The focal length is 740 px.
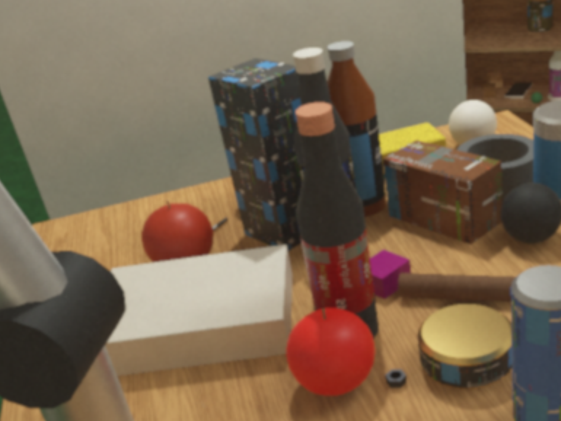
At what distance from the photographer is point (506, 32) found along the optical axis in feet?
8.638

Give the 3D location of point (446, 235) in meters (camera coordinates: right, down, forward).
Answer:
(0.192, 0.028, 0.848)

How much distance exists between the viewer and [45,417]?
472mm

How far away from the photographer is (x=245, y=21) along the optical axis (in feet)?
3.921

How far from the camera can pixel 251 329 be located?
698mm

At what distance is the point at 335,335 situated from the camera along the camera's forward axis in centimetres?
61.4

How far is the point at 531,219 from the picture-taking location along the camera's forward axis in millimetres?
766

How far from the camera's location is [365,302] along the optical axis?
0.683 m

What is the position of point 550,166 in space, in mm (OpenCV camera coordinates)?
(301, -49, 813)

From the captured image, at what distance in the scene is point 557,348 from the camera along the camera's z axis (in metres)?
0.509

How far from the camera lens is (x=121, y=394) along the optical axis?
0.491m

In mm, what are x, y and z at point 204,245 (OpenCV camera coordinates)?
(-86, 40, 857)
